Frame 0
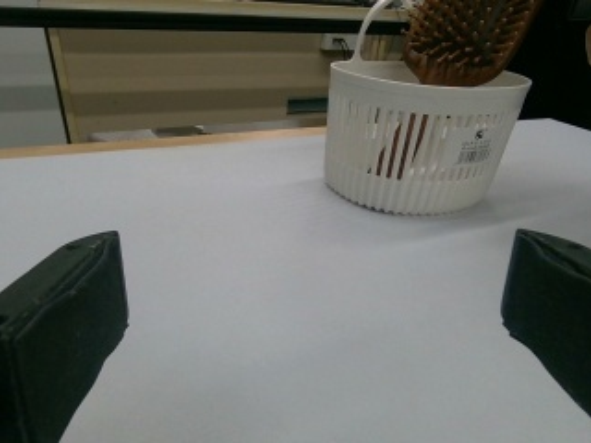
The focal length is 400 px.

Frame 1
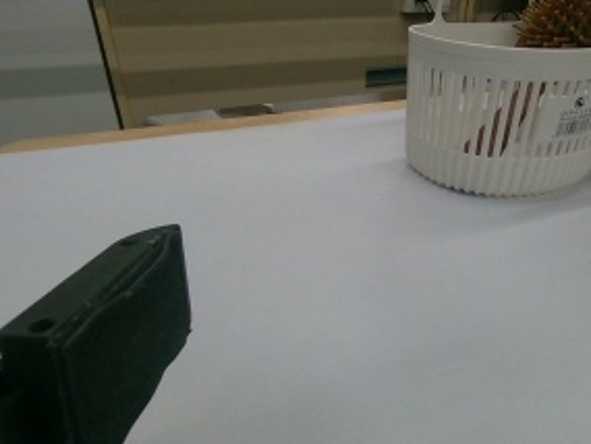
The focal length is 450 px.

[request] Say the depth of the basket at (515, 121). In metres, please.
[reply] 0.266 meters
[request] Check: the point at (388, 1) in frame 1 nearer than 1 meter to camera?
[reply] no
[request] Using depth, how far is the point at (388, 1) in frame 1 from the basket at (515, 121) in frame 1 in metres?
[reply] 1.369 meters
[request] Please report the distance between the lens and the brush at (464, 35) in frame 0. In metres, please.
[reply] 0.309 meters
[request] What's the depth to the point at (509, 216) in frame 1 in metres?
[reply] 0.279 meters
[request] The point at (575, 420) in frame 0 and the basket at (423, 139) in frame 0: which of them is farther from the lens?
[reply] the basket at (423, 139) in frame 0
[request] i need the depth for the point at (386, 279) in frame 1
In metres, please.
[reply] 0.232 meters
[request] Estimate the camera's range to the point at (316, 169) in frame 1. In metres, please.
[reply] 0.353 meters
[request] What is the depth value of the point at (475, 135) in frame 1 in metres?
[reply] 0.281 meters
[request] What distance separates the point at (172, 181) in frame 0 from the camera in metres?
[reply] 0.348 meters
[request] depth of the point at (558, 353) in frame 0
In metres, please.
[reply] 0.080 meters
